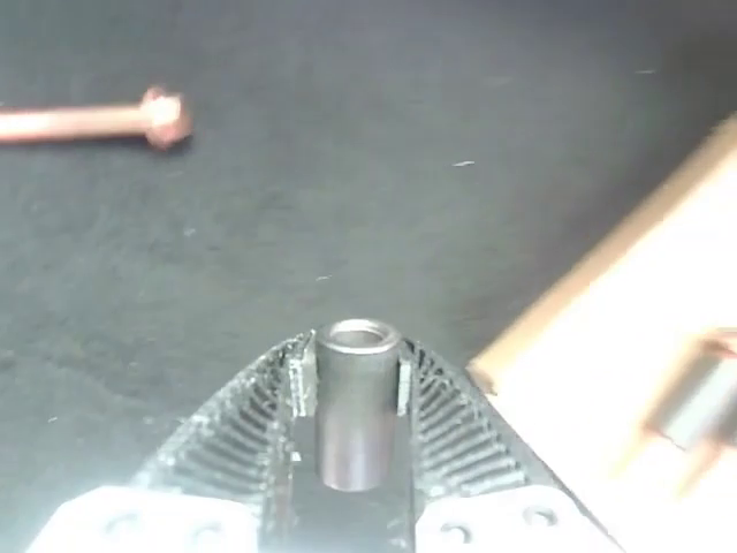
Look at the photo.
Operator: Quick one: the grey metal sleeve at 354,415 or point 379,39, which is farther out from the camera?
Robot: Point 379,39 lies farther out.
Operator: how far apart the cardboard box at 599,289 and point 545,302
Round it.
Robot: About 2cm apart.
Operator: What's the camera depth reading for point 434,164? Round it.
Robot: The camera is 21cm from point 434,164.
Operator: Could you estimate how far point 152,431 is from the camera? Round it.
Robot: Somewhere near 21cm.
Operator: Do you think point 545,302 or point 397,368 is closer to the camera?
Robot: Point 397,368.
